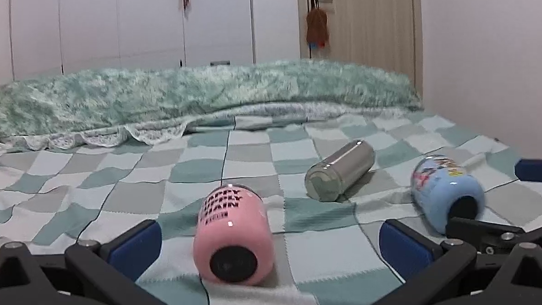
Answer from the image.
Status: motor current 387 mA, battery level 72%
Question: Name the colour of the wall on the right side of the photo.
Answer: white

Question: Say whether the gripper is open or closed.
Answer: open

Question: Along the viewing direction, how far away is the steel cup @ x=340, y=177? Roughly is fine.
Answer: Its depth is about 0.51 m.

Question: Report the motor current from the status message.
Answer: 387 mA

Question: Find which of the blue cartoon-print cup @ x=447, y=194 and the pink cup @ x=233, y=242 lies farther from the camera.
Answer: It's the blue cartoon-print cup.

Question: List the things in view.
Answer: A pink cup with lettering, a silver metal cup, a blue printed cup, a checked bedspread, a rumpled green patterned cover, white cabinets, a wooden door and gripper fingers are in view.

